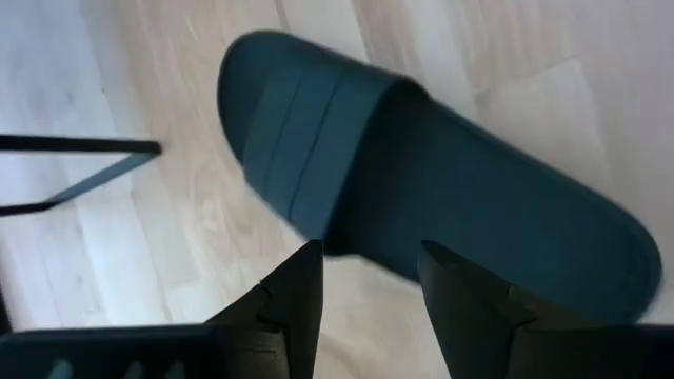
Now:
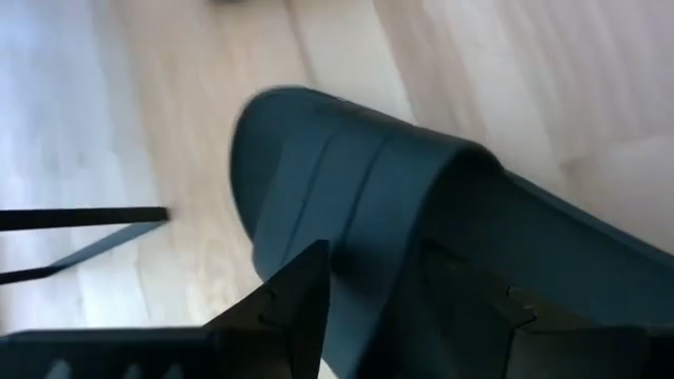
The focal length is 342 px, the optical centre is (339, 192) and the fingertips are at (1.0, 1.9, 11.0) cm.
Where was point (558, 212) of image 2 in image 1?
[481, 139]
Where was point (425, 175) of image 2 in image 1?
[368, 105]
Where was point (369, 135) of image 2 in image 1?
[330, 68]
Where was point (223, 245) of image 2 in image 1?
[214, 175]
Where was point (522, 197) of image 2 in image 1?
[449, 124]
